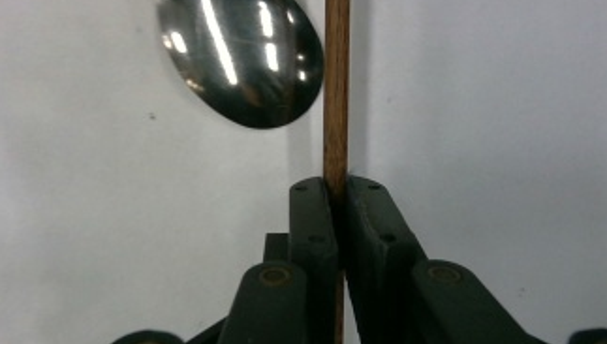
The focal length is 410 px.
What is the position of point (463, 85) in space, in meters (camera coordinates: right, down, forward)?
(0.045, -0.024, 0.115)

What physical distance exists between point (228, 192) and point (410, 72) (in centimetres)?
6.4

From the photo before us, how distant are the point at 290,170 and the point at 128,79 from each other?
5.5 cm

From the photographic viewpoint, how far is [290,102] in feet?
0.39

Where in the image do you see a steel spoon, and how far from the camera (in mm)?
(239, 42), 116 mm

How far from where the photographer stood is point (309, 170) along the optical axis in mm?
121

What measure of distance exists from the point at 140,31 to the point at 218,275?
7.7cm

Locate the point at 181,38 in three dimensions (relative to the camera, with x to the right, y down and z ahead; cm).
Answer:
(-3.5, -3.8, 11.8)

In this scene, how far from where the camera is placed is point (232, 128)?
0.12 m

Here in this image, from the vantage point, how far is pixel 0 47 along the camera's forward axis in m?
0.12

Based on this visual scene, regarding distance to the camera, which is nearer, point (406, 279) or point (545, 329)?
point (406, 279)

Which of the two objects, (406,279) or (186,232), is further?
(186,232)

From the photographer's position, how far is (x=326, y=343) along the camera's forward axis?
7.4 centimetres

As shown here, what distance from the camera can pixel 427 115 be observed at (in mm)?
117

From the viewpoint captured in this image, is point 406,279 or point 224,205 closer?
point 406,279

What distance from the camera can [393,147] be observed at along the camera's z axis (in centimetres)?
11.9

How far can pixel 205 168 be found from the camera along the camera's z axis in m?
0.12

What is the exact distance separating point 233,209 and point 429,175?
0.06 meters

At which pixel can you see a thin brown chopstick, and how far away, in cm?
(337,98), 8.9 cm
